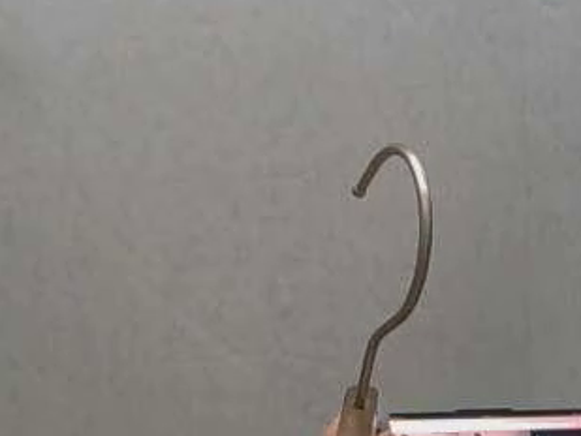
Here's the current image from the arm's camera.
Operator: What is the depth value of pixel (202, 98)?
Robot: Approx. 1.29m
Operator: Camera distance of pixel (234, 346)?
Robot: Approx. 1.23m
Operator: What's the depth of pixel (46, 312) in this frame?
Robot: Approx. 1.24m
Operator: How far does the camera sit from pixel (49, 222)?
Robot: Approx. 1.26m
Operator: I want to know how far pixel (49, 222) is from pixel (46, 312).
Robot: Approx. 0.15m
